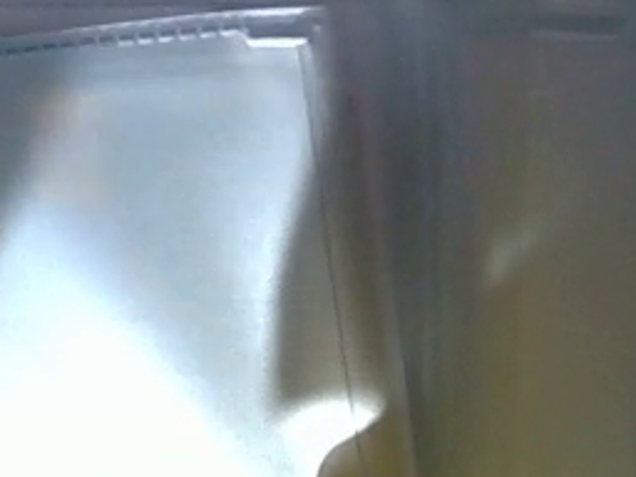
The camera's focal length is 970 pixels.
(1) Distance of point 483,165 from the lens? (Unit: inches) Use a full sentence.
Solution: In this image, the depth of point 483,165 is roughly 3.1 in.
(2) Distance of point 349,214 from the lens? (Unit: inches) Use a full sentence.
Solution: In this image, the depth of point 349,214 is roughly 3.3 in.
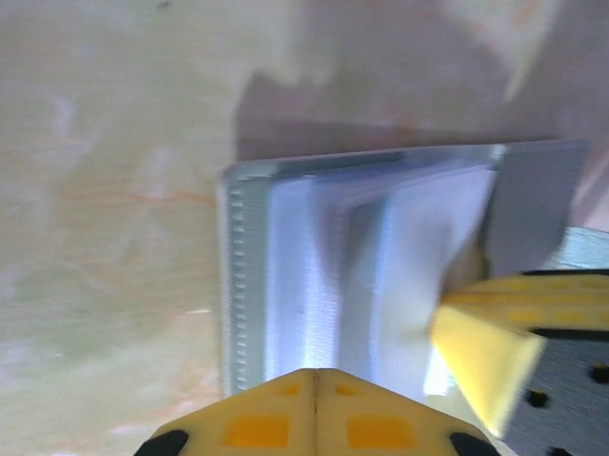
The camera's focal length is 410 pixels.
(3) Distance of point 468,284 from the lens? (Unit: inches) Use a full sentence.
Solution: In this image, the depth of point 468,284 is roughly 5.9 in.
(4) Distance of point 196,240 from the lens? (Unit: inches) Use a full sentence.
Solution: In this image, the depth of point 196,240 is roughly 3.9 in.
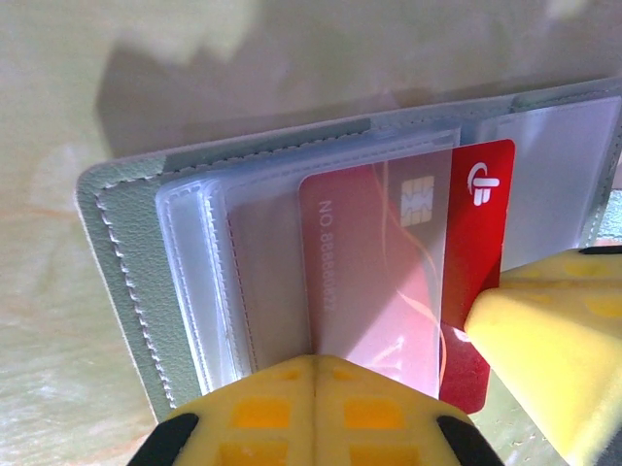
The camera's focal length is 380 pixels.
(5) Distance of point 406,425 from the lens? (Unit: inches) Use a full sentence.
Solution: In this image, the depth of point 406,425 is roughly 2.4 in.
(6) Distance of point 351,140 from the lens? (Unit: inches) Use a full sentence.
Solution: In this image, the depth of point 351,140 is roughly 3.2 in.
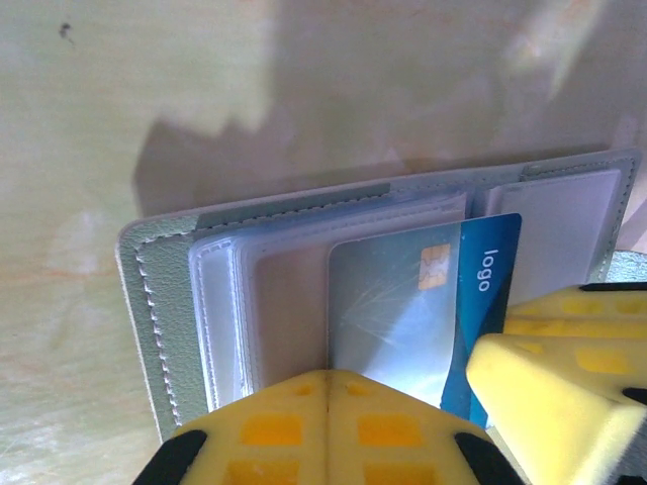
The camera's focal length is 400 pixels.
(7) Distance of point 340,46 from the lens? (Unit: inches) Use a full sentence.
Solution: In this image, the depth of point 340,46 is roughly 3.0 in.
(8) Distance of point 572,25 from the lens? (Unit: inches) Use a full sentence.
Solution: In this image, the depth of point 572,25 is roughly 4.1 in.
